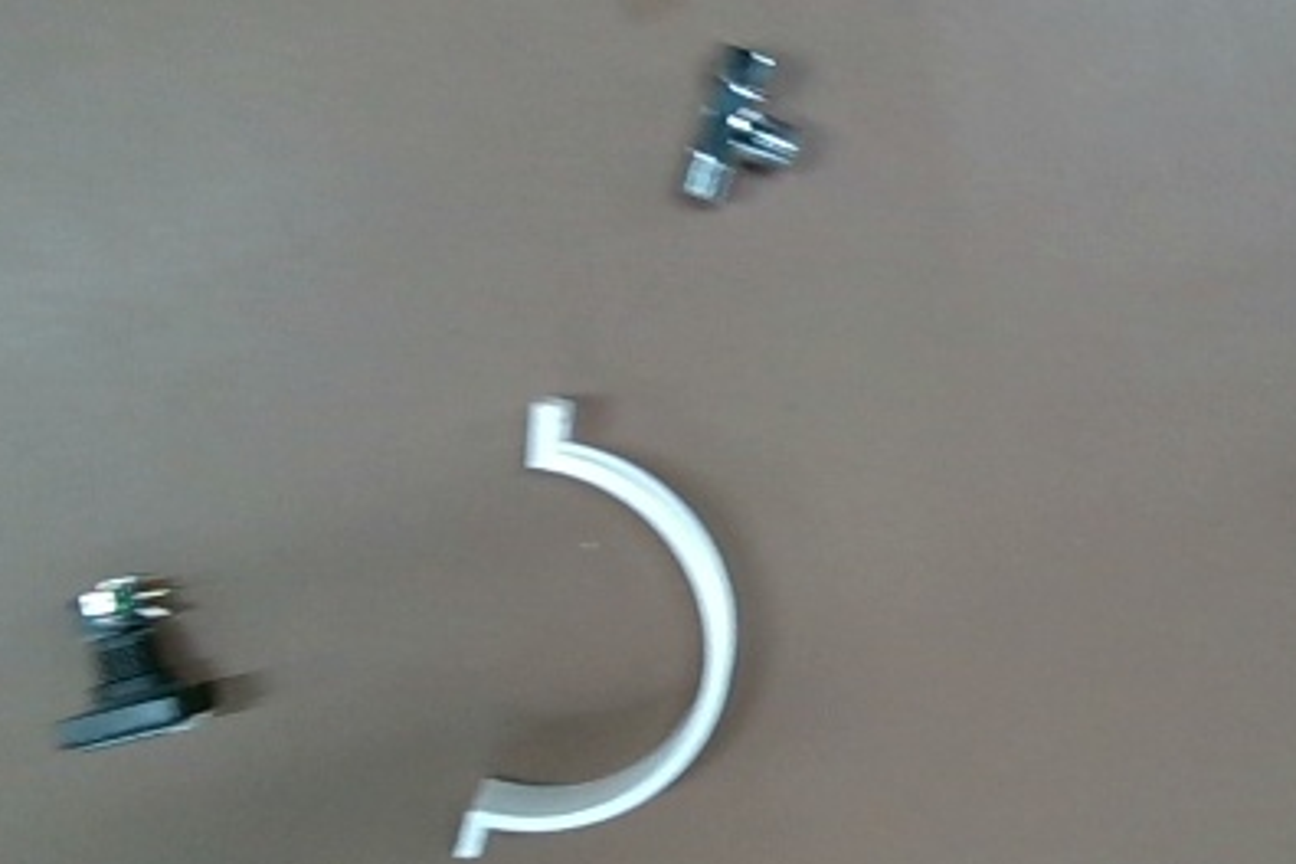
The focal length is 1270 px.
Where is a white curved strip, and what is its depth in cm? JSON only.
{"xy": [505, 806], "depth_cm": 51.6}
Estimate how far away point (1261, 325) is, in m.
0.50
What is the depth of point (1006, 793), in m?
0.53
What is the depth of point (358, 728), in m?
0.52
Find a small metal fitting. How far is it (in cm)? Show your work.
Location: (738, 139)
Edge pixels: (702, 118), (799, 148)
Apparent size = √((799 − 702)² + (148 − 118)²) = 102 px
Actual size ≈ 3.7 cm
Depth = focal length × actual size / apparent size = 1270 × 3.7 / 102 = 46.1 cm
